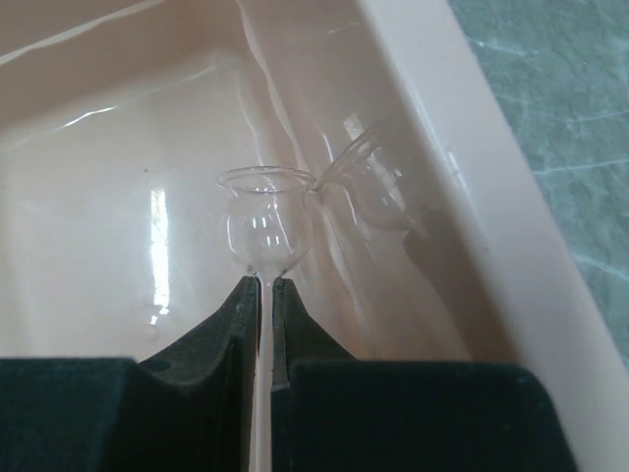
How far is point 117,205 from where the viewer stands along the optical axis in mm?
202

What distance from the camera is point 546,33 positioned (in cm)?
21.3

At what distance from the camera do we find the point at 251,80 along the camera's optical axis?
8.07 inches

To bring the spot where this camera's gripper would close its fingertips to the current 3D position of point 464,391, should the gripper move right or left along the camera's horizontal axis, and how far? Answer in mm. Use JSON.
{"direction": "right", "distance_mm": 28}

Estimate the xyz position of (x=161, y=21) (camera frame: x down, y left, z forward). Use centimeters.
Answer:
(-9.8, 7.0, 18.8)

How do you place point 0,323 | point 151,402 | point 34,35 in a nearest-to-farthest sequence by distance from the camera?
point 151,402
point 34,35
point 0,323

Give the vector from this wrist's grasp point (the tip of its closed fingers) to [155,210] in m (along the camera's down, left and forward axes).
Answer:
(-0.030, 0.060, 0.053)

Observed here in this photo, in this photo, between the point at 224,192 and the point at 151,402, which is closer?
the point at 151,402

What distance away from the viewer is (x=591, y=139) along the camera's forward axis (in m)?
0.205

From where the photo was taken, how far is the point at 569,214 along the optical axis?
0.199 meters

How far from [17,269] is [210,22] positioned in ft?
0.497

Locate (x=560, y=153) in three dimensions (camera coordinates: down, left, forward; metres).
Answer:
(-0.038, -0.113, 0.204)

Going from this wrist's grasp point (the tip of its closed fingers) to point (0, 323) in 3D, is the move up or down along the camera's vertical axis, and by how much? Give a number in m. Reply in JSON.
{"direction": "down", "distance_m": 0.024}

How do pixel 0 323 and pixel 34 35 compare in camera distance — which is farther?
pixel 0 323

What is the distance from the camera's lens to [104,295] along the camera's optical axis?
19.5cm

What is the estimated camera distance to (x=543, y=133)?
0.206 meters

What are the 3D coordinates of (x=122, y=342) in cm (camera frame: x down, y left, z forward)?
(4.9, 8.9, 19.1)

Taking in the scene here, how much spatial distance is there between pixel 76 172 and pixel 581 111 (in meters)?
0.245

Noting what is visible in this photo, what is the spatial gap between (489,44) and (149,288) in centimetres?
20.2

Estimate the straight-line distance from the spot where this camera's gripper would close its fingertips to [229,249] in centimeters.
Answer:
5.1

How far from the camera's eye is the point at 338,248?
0.192 meters

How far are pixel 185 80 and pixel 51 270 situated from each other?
4.49 inches

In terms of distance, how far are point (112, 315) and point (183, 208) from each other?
0.060m

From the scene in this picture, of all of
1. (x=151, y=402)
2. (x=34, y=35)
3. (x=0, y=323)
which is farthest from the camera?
(x=0, y=323)

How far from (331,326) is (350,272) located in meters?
0.025

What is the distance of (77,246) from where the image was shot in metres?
0.198
